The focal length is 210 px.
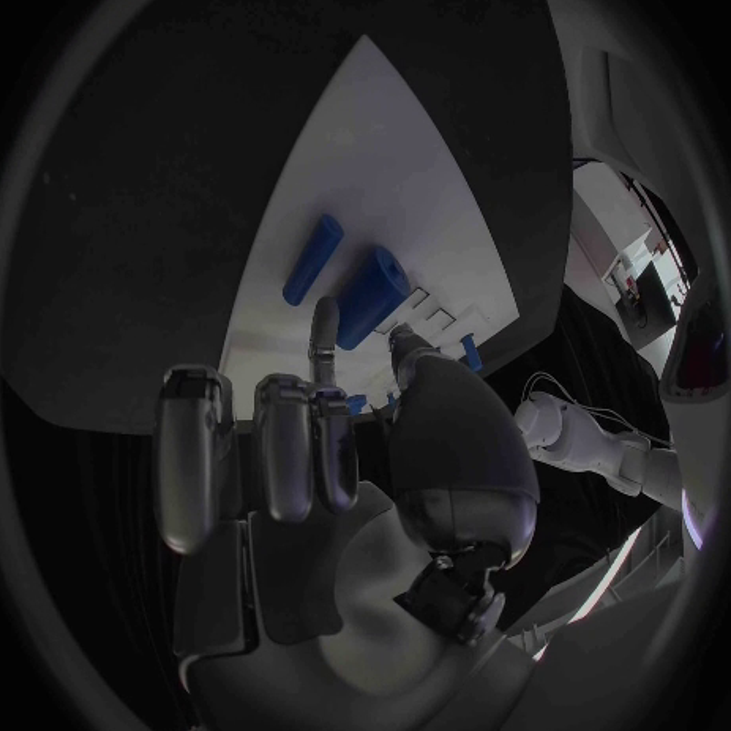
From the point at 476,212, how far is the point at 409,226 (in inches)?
2.03

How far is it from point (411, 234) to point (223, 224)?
4.39 inches

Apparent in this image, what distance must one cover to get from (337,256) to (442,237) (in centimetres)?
7.5

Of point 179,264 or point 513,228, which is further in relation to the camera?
point 513,228

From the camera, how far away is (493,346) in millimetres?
402

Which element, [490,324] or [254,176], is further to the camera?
[490,324]

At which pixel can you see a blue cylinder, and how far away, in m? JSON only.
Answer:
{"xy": [373, 296], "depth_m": 0.121}

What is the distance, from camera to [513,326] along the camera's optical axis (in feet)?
1.120

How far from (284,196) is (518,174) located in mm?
153

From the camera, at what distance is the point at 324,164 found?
0.080 metres

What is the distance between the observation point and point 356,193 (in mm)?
96

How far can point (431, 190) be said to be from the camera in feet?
0.341

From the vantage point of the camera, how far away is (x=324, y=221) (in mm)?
95

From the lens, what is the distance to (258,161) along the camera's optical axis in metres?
0.071

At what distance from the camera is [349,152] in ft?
0.256

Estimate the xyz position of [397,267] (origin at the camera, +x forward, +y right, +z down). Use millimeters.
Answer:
(122, 19, -47)

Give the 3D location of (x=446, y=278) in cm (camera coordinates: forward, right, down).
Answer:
(17.3, 7.0, -6.0)

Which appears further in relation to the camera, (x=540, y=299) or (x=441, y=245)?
(x=540, y=299)
